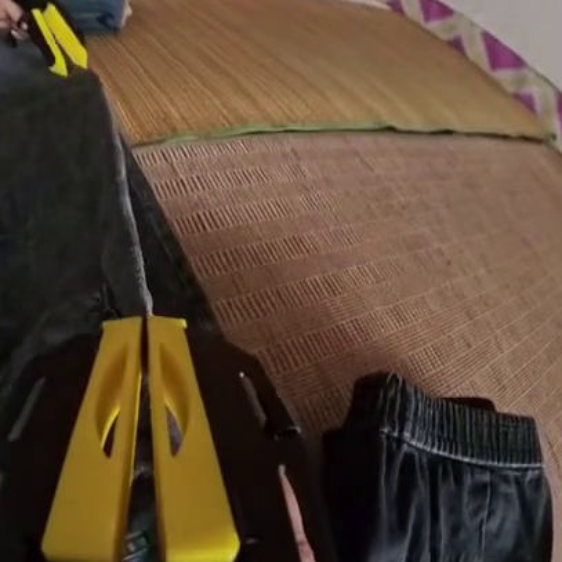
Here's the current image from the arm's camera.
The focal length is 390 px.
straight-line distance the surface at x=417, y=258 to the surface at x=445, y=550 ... 41 centimeters.
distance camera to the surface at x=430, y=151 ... 84 centimeters.
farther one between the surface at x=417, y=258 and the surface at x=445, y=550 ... The surface at x=417, y=258.
